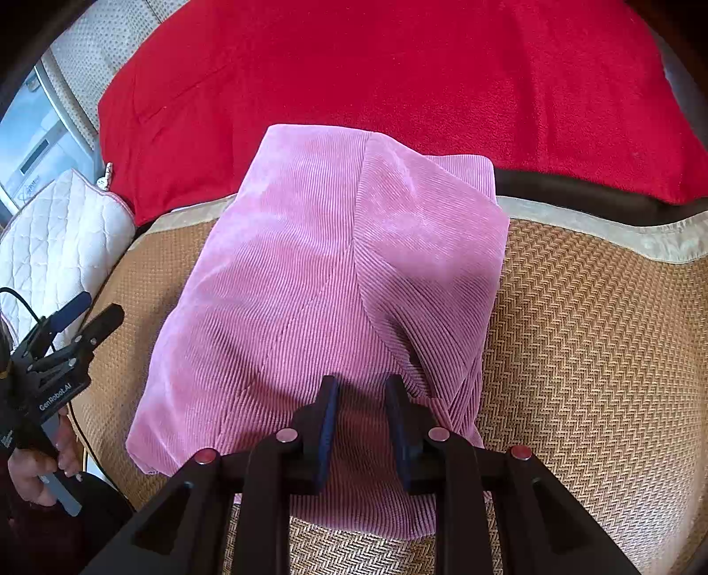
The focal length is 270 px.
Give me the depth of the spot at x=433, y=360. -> Somewhere near 11.7 centimeters.
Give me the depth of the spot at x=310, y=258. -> Somewhere near 14.6 centimeters.
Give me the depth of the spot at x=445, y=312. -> Somewhere near 12.6 centimeters.
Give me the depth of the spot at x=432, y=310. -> Somewhere near 12.6 centimeters.
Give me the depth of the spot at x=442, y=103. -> Somewhere near 22.3 centimeters.
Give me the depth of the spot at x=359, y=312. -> Somewhere near 13.1 centimeters.
